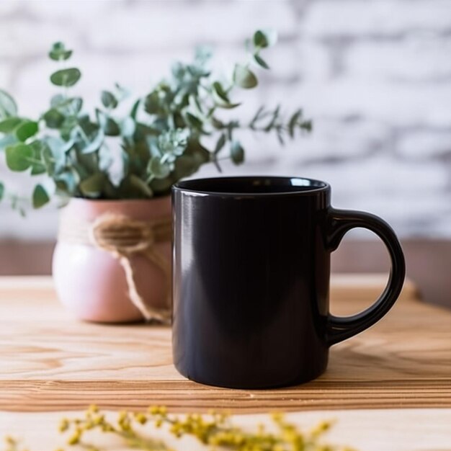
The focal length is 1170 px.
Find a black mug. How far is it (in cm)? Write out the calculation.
Position in the image: (263, 280)
Endpoints: (228, 386), (295, 179)
Span in the image = √((295 - 228)² + (386 - 179)²) = 218 px
True span ≈ 11.1 cm
Depth = focal length × true span / span in the image = 1170 × 11.1 / 218 = 59.6 cm
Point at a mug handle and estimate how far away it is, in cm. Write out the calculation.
Position in the image: (394, 280)
Endpoints: (361, 331), (365, 212)
Span in the image = √((365 - 361)² + (331 - 212)²) = 119 px
True span ≈ 6.2 cm
Depth = focal length × true span / span in the image = 1170 × 6.2 / 119 = 61.0 cm
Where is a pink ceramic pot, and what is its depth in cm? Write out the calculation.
Position in the image: (103, 270)
Endpoints: (91, 320), (129, 201)
Span in the image = √((129 - 91)² + (320 - 201)²) = 125 px
True span ≈ 7.6 cm
Depth = focal length × true span / span in the image = 1170 × 7.6 / 125 = 71.1 cm
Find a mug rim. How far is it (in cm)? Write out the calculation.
Position in the image: (292, 192)
Endpoints: (172, 186), (329, 186)
Span in the image = 329 - 172 = 157 px
True span ≈ 8.3 cm
Depth = focal length × true span / span in the image = 1170 × 8.3 / 157 = 61.9 cm
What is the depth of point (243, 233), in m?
0.59
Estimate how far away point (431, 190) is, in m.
0.88
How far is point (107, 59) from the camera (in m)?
0.86
